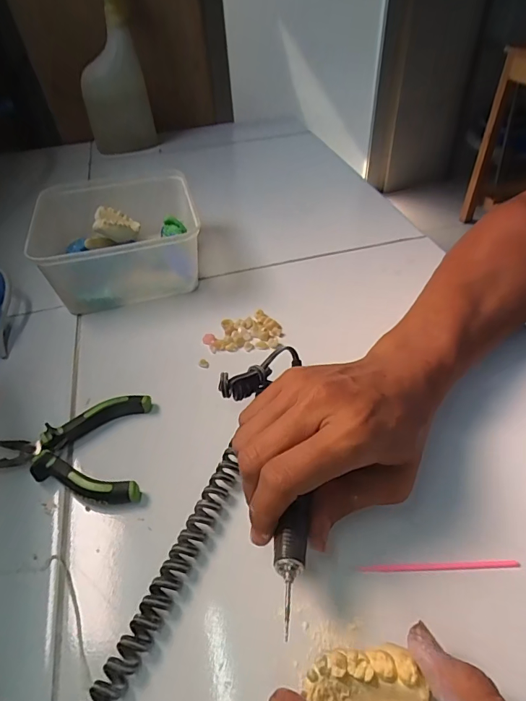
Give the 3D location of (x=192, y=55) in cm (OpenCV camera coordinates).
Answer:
(-10.8, -45.1, 64.7)

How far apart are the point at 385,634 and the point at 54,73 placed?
0.82m

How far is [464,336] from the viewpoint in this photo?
0.31 metres

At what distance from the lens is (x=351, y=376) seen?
0.26 meters

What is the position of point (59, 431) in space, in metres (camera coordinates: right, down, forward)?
(-0.148, 0.059, 0.307)

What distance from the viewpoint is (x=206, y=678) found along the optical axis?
0.720 ft

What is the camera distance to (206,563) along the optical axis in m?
0.26

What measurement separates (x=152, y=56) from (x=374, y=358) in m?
0.66

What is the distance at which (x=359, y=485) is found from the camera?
245 millimetres

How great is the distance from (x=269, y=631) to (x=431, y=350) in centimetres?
19.9

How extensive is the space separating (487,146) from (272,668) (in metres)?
1.95

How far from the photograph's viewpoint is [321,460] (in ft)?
0.70

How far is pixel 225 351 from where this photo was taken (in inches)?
14.92

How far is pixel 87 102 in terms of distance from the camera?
2.125ft

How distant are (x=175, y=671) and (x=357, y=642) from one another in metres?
0.10

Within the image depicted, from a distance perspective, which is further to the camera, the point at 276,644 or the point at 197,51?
the point at 197,51

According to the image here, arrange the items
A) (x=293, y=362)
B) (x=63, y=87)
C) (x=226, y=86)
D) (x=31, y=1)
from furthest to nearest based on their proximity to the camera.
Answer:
(x=226, y=86), (x=63, y=87), (x=31, y=1), (x=293, y=362)

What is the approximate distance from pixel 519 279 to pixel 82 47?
670 mm

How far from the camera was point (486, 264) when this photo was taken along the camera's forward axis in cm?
34.1

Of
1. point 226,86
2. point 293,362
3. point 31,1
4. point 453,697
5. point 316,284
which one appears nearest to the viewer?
point 453,697

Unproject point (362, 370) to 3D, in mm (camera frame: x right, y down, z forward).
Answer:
(64, 13, 273)

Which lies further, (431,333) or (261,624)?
(431,333)

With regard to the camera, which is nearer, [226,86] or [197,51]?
[197,51]
